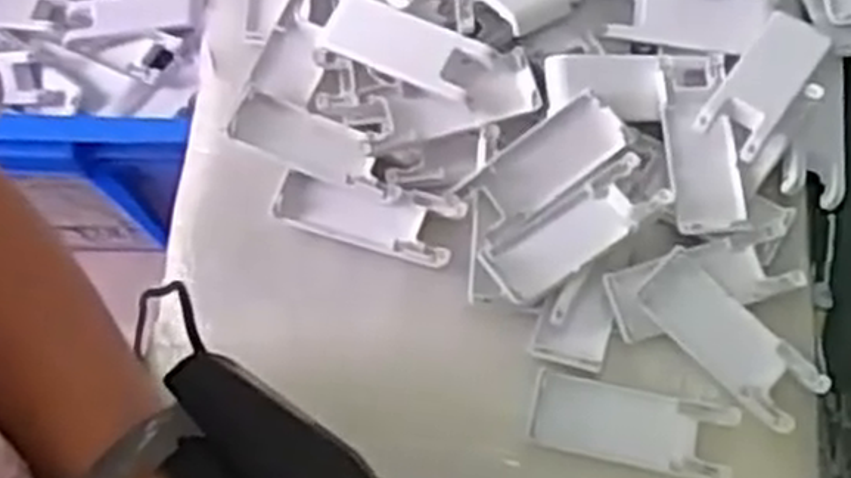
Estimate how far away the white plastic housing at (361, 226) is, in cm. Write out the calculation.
Endpoints: (272, 201), (450, 253)
True size ~ 10.4 cm
Size in the image = sqrt((450 - 272)**2 + (253 - 201)**2) = 185 px
Focal length ~ 1100 px
Distance = focal length * true size / size in the image = 1100 * 10.4 / 185 = 61.8 cm
